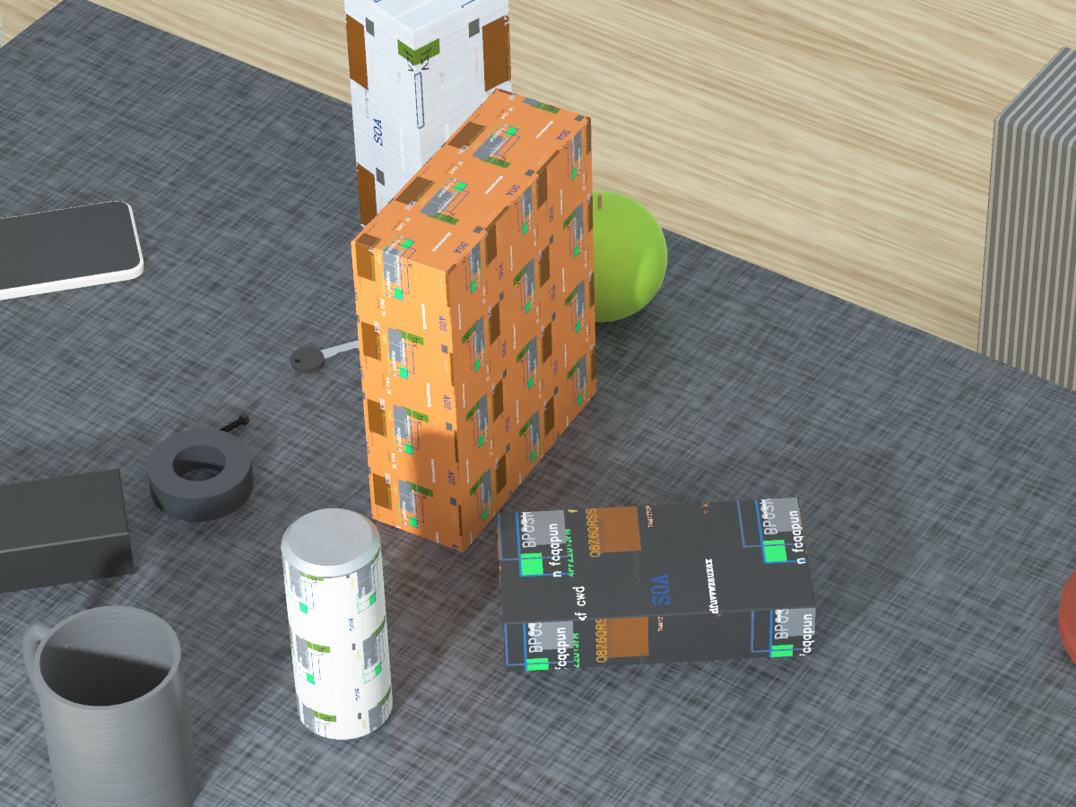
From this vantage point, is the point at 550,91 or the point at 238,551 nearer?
the point at 238,551

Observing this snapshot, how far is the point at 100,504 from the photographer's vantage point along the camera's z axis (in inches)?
81.39

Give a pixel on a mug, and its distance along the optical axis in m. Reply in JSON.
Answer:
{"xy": [120, 737], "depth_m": 1.862}

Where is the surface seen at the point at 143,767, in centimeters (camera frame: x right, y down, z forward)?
(-20.9, 19.3, 188.2)

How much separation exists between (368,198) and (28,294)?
0.740 feet

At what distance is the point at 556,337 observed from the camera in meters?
2.10

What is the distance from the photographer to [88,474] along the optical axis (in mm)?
2087

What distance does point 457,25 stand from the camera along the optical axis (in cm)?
216.9

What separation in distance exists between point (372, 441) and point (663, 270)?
254 millimetres

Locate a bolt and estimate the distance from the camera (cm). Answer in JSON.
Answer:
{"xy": [237, 423], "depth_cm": 216.2}

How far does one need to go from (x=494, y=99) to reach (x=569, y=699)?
13.84 inches

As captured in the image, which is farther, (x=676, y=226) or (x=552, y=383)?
(x=676, y=226)

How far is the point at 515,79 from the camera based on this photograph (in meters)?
3.88

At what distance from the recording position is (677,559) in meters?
2.01

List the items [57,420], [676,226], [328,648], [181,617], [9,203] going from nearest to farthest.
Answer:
[328,648] < [181,617] < [57,420] < [9,203] < [676,226]

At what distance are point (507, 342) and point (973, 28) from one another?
1995 millimetres

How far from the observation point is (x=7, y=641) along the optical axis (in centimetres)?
203.2

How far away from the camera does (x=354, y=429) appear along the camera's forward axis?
85.09 inches

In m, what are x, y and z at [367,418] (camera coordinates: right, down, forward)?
(-0.099, 0.009, 2.047)
